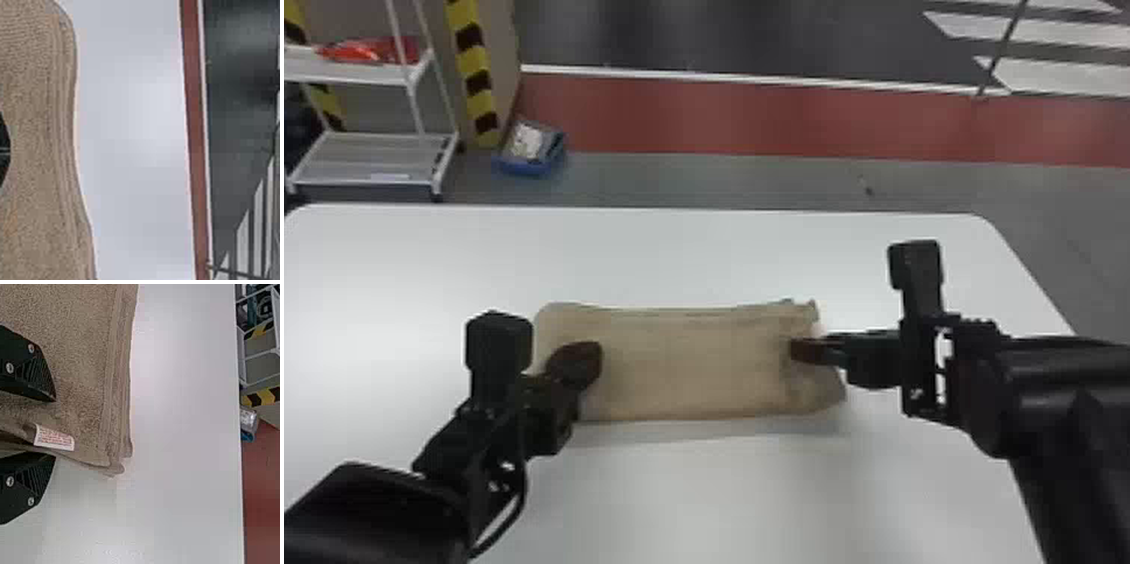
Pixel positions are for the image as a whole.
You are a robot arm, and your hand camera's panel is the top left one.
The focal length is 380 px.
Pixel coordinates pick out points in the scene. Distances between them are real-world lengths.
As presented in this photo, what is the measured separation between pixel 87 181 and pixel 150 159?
0.366 feet

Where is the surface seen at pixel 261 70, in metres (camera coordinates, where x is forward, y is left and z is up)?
(5.102, -1.634, 0.932)

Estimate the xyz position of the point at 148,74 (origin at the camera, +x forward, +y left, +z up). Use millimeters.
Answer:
(396, -9, 69)

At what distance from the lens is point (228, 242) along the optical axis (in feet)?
13.777

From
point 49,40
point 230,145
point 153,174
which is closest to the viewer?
point 49,40

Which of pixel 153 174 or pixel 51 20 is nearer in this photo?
pixel 51 20

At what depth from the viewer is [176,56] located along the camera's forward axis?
451 millimetres

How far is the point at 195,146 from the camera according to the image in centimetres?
312.9

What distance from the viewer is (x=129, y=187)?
38.4 centimetres

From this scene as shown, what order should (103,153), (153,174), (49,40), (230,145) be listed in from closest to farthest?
(49,40), (103,153), (153,174), (230,145)

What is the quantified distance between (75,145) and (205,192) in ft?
10.538

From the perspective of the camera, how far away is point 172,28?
1.437 feet

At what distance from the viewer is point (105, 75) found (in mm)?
329

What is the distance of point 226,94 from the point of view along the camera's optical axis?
3780mm

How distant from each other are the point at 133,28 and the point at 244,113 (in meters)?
4.230

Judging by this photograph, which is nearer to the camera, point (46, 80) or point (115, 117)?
point (46, 80)

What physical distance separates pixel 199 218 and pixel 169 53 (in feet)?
9.906

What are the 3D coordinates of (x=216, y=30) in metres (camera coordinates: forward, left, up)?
(3.352, -0.673, 0.964)

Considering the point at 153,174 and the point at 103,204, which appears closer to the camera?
the point at 103,204

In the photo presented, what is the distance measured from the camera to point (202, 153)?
329.3 cm

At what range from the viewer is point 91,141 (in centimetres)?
32.1

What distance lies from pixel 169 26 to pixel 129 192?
191 mm

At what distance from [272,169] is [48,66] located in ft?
20.513
